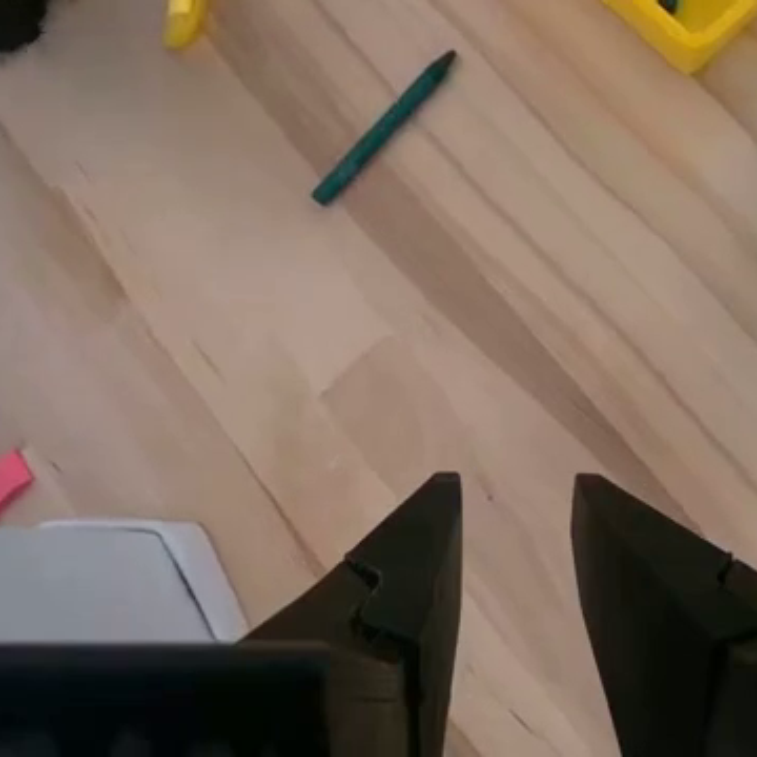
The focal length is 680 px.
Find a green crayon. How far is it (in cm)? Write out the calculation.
Pixel: (385, 129)
Endpoints: (318, 200), (456, 52)
Span in the image = sqrt((456 - 318)^2 + (200 - 52)^2) = 202 px
Physical span: about 8.8 cm
Depth = focal length * physical span / span in the image = 680 * 8.8 / 202 = 29.6 cm
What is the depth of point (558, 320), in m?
0.286
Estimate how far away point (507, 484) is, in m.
0.288
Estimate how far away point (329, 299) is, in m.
0.310
